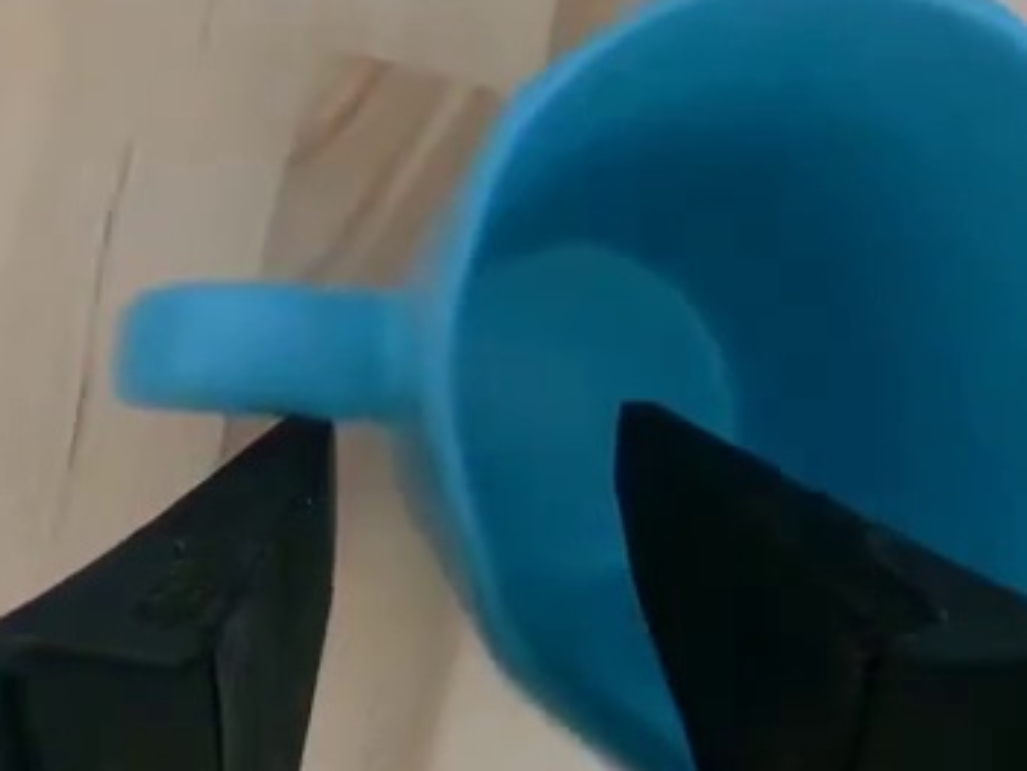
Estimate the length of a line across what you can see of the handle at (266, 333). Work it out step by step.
True size ≈ 1.4 cm
Edges: (263, 413), (269, 282)
Size in the image = √((269 − 263)² + (413 − 282)²) = 131 px
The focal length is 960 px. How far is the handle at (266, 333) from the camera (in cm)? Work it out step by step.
Distance = focal length × true size ÷ size in the image = 960 × 1.4 ÷ 131 = 10.3 cm
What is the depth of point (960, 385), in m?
0.125
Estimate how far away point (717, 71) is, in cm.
11.3
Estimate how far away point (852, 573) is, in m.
0.067
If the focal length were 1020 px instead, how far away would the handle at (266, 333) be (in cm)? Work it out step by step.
Distance = focal length × true size ÷ size in the image = 1020 × 1.4 ÷ 131 = 10.9 cm
